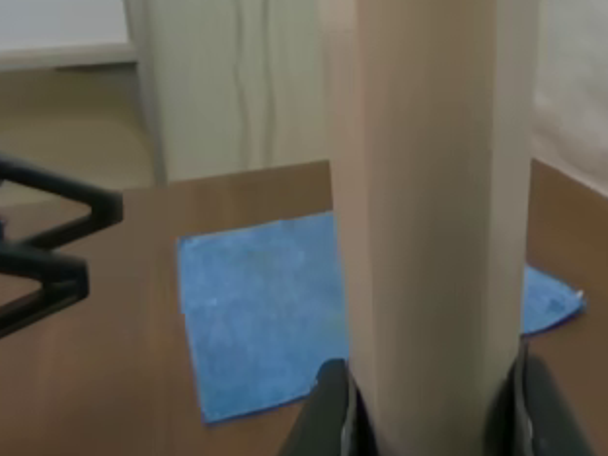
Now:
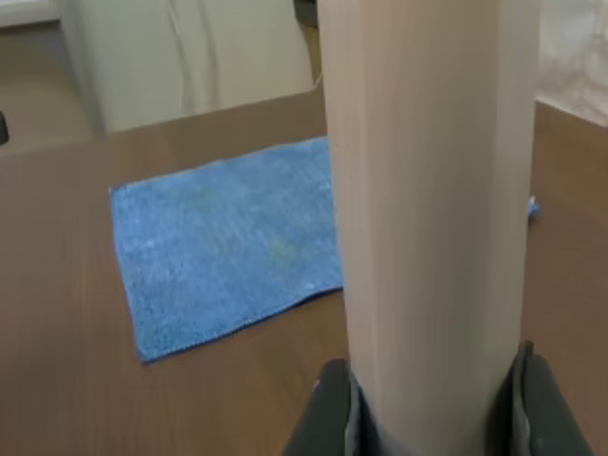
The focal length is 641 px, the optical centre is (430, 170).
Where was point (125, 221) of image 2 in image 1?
[191, 275]
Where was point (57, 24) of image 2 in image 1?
[134, 66]
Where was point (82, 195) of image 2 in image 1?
[152, 245]
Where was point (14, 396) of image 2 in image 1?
[87, 445]
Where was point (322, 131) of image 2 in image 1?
hidden
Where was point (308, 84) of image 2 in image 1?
hidden
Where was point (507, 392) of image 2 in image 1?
on the gripper
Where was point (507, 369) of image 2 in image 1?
on the gripper
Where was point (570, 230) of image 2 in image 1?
out of view
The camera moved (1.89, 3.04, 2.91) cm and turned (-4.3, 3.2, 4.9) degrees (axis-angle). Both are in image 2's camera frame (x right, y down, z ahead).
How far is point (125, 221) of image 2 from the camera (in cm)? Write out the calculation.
In image 1: (191, 275)
Lens distortion: small
Corrected for the turn = (191, 275) rotated by (4.3, -3.2, -4.9) degrees = (160, 250)
Shift in x = 160 − 125 = 35 px
Pixels from centre = 160 − 430 = -270 px
Depth = (focal length × move right − pixels from centre × move ahead) ÷ shift = (641 × 1.89 − (-270) × 2.91) ÷ 35 = (1211.49 − (-785.7)) ÷ 35 = 1997.19 ÷ 35 = 57.1 cm
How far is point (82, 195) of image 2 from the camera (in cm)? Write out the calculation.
In image 1: (152, 245)
Lens distortion: small
Corrected for the turn = (152, 245) rotated by (4.3, -3.2, -4.9) degrees = (116, 223)
Shift in x = 116 − 82 = 34 px
Pixels from centre = 116 − 430 = -314 px
Depth = (focal length × move right − pixels from centre × move ahead) ÷ shift = (641 × 1.89 − (-314) × 2.91) ÷ 34 = (1211.49 − (-913.74)) ÷ 34 = 2125.23 ÷ 34 = 62.5 cm
